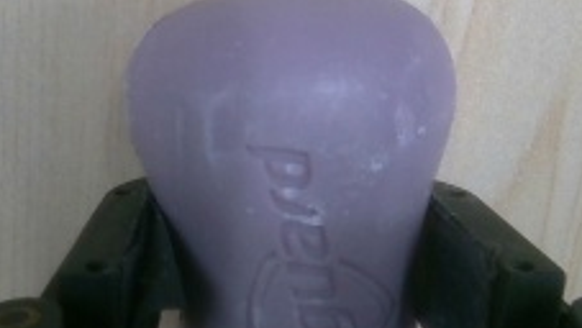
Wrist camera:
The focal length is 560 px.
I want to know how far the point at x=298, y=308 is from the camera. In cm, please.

about 8 cm

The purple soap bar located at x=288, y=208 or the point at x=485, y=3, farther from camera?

the point at x=485, y=3

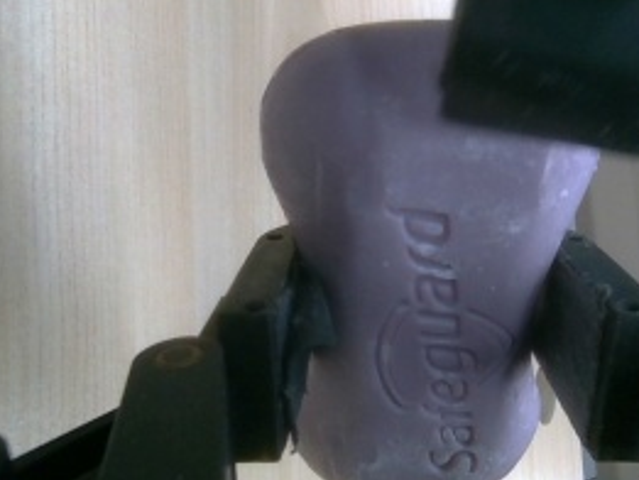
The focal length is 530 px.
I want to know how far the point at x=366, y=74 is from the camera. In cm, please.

about 6 cm

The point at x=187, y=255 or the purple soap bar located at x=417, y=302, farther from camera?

the point at x=187, y=255

